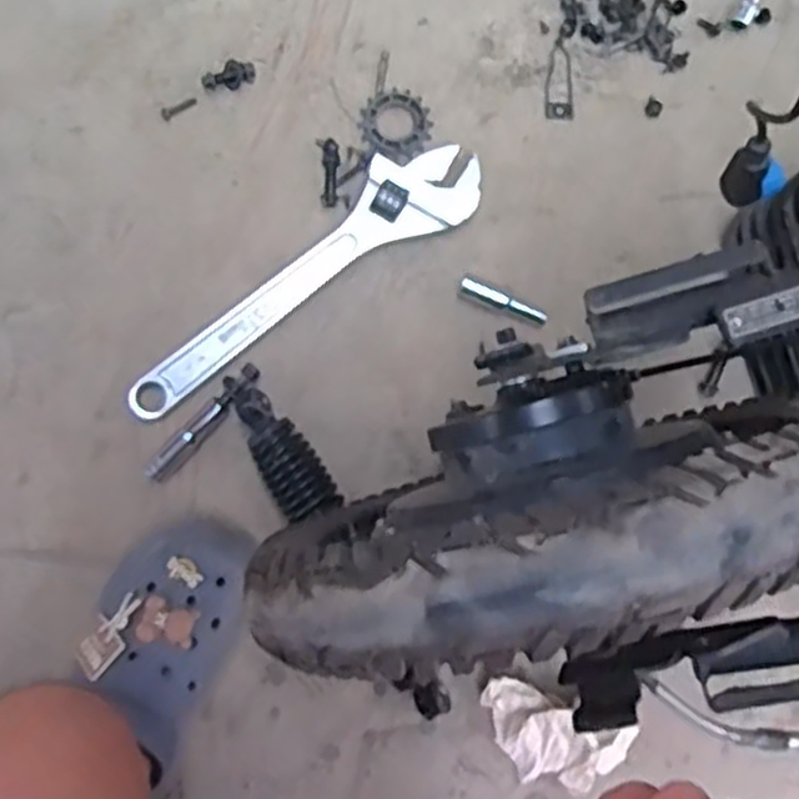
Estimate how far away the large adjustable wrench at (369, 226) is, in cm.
74.7
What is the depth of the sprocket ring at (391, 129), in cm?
78.7
